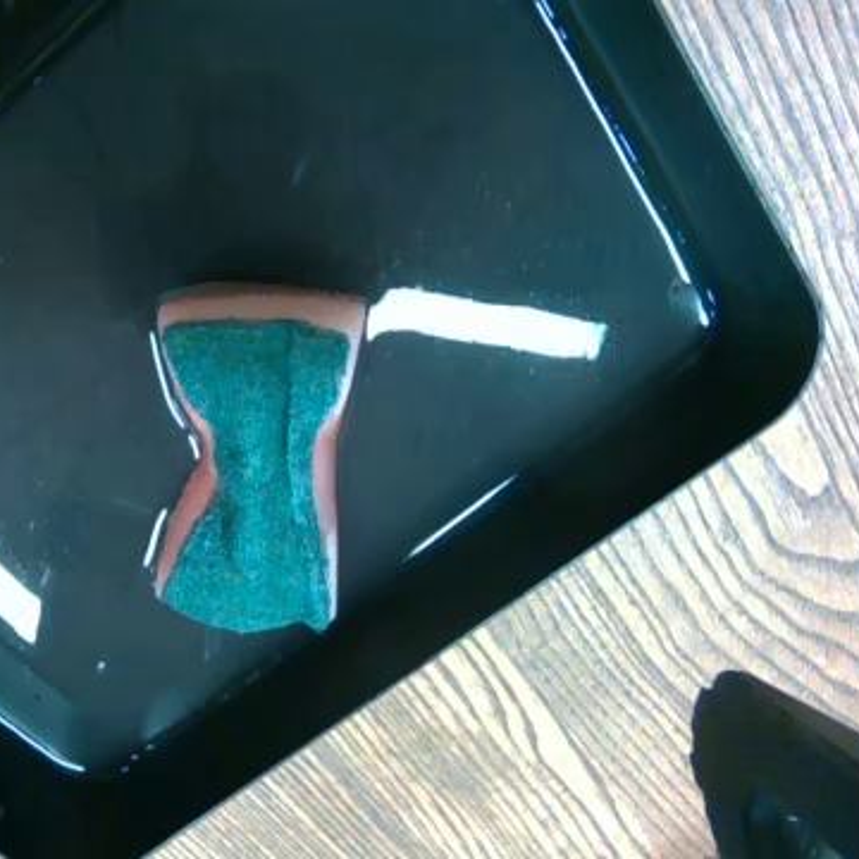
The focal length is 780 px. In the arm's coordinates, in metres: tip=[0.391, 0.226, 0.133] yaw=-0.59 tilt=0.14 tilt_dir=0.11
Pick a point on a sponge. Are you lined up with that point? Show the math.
Sponge: pixel (258, 342)
Spot straight below the gripper: (274, 418)
Offset right in the image: about -0.003 m
Offset up in the image: about 0.019 m
Image right, in the arm's axes = (cos(yaw), sin(yaw)) = (cos(-0.59), sin(-0.59)) = (0.831, -0.556)
Image up, in the arm's axes = (-sin(yaw), cos(yaw)) = (0.556, 0.831)
Move = offset right * image right + offset up * image up = -0.003 * (0.831, -0.556) + 0.019 * (0.556, 0.831) = (0.008, 0.017) m
Target = tip + move = (0.391, 0.226) + (0.008, 0.017) = (0.399, 0.243) m
Distance to move = sqrt(0.008^2 + 0.017^2) = 0.019 m
Lined up (within 0.02 m)? 0.019 < 0.02, so yes
